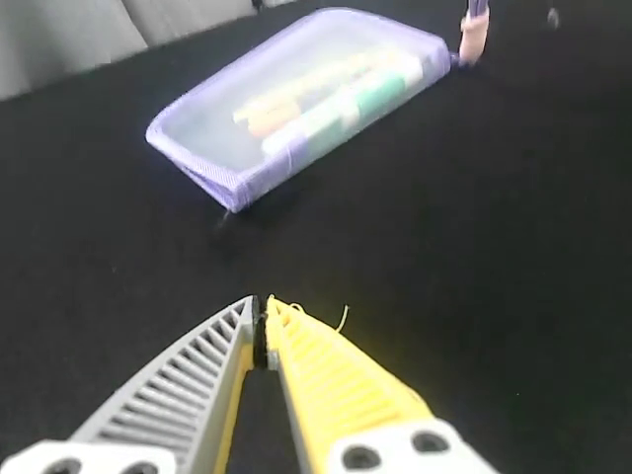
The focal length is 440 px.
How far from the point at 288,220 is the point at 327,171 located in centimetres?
6.7

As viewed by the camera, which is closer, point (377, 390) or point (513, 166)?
point (377, 390)

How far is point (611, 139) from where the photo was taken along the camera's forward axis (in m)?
0.35

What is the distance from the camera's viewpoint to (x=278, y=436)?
0.25 metres

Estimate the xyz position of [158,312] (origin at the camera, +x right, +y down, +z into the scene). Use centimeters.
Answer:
(-11.3, 5.4, 32.0)

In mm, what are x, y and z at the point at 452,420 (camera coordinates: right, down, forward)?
(72, 96, 235)

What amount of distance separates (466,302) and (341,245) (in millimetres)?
102

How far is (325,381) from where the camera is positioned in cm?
9.8

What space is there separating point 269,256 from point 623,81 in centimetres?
35.6

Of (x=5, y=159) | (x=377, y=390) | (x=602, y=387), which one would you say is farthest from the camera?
(x=5, y=159)

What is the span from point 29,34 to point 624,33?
60.9 centimetres

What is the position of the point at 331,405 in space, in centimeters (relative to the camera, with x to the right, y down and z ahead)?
(0.3, 3.4, 9.1)

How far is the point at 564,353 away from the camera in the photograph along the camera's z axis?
0.25 m

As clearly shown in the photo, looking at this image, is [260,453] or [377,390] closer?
[377,390]

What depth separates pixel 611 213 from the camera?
30.5 cm

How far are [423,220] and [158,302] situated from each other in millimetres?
206

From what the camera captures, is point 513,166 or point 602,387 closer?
point 602,387

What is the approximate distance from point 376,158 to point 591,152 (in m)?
0.17

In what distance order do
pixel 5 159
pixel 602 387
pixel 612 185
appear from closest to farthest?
pixel 602 387 < pixel 612 185 < pixel 5 159

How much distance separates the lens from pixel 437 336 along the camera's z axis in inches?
10.63

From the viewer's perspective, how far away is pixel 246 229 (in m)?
0.37

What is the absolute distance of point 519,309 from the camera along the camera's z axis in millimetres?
271

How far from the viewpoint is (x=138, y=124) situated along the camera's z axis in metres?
0.48
